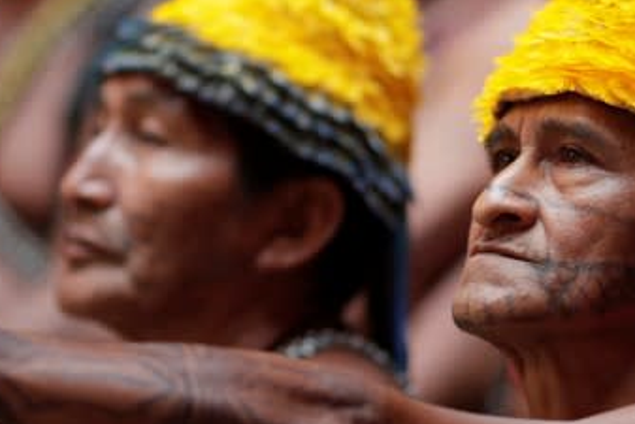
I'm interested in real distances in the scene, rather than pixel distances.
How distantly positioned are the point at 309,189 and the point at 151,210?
0.27 m

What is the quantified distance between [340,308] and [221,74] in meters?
0.49

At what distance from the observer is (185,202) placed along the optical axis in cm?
789

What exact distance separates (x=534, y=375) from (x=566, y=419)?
10cm

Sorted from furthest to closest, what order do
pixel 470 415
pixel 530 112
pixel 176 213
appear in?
pixel 176 213, pixel 530 112, pixel 470 415

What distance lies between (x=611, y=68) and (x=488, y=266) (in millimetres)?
290

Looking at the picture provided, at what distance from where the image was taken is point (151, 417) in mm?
5156

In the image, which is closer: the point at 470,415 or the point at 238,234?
the point at 470,415

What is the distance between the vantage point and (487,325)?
20.9 ft

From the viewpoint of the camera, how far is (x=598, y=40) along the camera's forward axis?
645cm

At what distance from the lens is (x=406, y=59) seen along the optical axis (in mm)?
8147

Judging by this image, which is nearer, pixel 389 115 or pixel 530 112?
pixel 530 112

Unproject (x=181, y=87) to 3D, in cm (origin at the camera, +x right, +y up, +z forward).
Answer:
(-21, 19, 795)

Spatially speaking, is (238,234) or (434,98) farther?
(434,98)

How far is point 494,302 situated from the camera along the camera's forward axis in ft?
20.8

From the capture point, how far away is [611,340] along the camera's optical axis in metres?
6.43

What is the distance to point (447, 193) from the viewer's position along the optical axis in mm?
9527

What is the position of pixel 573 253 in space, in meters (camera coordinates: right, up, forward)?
(0.32, -0.05, 6.34)

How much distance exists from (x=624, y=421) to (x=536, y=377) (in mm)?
714

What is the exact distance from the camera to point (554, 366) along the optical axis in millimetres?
6472

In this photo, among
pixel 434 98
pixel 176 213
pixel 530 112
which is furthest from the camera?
pixel 434 98

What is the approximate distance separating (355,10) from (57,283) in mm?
640

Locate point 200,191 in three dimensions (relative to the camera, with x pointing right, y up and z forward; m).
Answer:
(-0.18, 0.03, 7.91)
